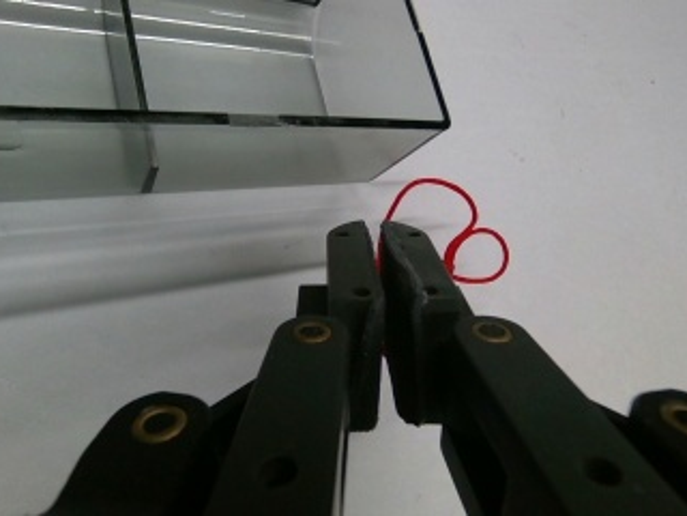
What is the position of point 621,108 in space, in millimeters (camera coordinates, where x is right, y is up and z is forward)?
(144, 77, 241)

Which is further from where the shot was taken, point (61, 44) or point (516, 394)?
point (61, 44)

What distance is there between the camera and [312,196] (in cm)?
13.6

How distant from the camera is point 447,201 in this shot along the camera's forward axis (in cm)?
16.2

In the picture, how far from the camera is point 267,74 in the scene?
13.8 cm

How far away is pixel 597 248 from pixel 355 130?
0.495 ft

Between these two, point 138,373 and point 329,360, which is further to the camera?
point 138,373

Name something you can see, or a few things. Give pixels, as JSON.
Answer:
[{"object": "thin red looped string", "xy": [451, 254]}]

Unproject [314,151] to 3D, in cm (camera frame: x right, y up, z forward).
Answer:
(-0.6, 2.3, 10.0)

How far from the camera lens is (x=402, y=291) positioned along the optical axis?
0.09m

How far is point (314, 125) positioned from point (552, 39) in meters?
0.19

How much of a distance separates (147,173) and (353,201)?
6.6 centimetres

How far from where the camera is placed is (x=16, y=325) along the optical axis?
9.4 cm

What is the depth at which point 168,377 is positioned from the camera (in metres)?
0.10

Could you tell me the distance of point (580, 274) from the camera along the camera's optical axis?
0.615 ft

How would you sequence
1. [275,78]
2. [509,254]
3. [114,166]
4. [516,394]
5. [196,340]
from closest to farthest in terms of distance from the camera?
[516,394], [114,166], [196,340], [275,78], [509,254]

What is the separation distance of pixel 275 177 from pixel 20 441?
0.247 ft

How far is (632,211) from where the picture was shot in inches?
8.65
